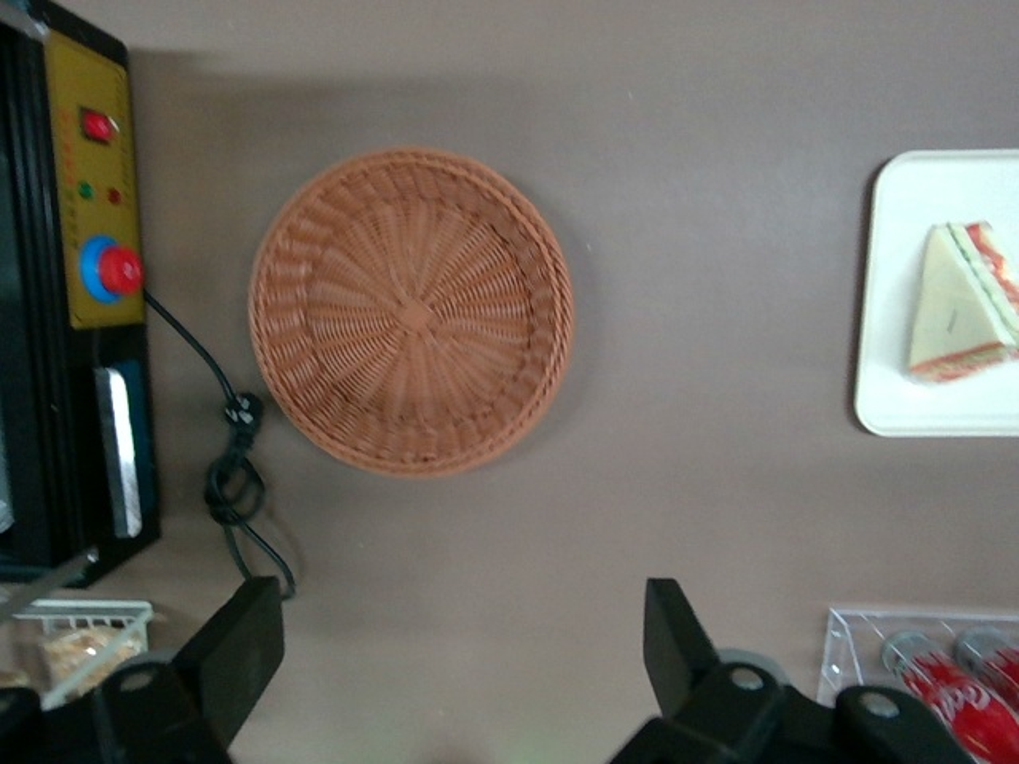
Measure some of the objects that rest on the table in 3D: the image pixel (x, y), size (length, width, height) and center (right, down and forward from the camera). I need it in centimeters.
1. round wicker basket: [411, 311]; [28.3, 28.0, 5.9]; [-8.8, -6.0, 57.8] cm

